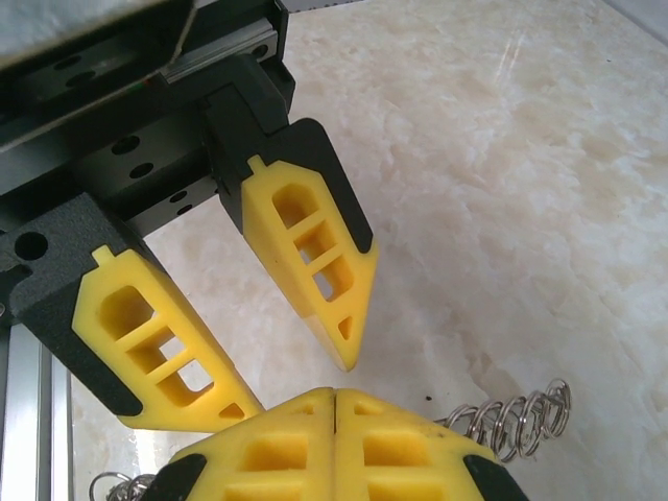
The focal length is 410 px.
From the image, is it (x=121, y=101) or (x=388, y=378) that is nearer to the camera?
(x=121, y=101)

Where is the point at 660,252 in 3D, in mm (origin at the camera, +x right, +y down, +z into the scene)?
(275, -2, 343)

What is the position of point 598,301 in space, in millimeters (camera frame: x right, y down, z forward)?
(207, 36, 319)

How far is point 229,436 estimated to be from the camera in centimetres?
7.0

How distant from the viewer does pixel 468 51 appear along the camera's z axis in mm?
499

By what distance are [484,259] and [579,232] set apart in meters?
0.093

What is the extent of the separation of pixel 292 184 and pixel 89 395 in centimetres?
26.0

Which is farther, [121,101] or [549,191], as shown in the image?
[549,191]

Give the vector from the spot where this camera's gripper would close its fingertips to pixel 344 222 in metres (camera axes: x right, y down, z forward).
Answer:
(0.002, -0.044, 0.018)

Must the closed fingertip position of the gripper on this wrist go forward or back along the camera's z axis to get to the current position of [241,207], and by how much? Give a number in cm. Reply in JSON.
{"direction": "forward", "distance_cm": 2.4}

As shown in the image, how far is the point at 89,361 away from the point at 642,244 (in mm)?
410

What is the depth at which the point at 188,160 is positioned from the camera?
0.418 ft

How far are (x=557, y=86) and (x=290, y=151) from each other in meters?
0.476

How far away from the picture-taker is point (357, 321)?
0.117 metres

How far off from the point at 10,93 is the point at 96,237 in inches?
1.27

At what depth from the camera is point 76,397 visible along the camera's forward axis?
0.909 ft

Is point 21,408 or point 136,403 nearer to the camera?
point 136,403

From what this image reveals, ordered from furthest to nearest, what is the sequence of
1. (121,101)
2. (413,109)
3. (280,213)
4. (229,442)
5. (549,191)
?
(413,109)
(549,191)
(280,213)
(121,101)
(229,442)

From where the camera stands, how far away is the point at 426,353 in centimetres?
29.6

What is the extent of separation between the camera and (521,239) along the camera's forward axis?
1.146 ft

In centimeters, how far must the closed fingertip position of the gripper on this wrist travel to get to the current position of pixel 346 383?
19.9

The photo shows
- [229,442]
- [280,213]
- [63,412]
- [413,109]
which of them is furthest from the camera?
[413,109]

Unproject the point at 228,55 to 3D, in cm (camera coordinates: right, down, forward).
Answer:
(-2.7, -5.1, 10.4)

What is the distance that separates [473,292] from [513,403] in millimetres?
86

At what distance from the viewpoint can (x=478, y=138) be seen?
416 millimetres

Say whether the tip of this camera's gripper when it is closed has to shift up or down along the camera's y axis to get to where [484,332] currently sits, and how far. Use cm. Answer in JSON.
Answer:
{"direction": "down", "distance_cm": 2.2}

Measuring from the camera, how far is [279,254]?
108 mm
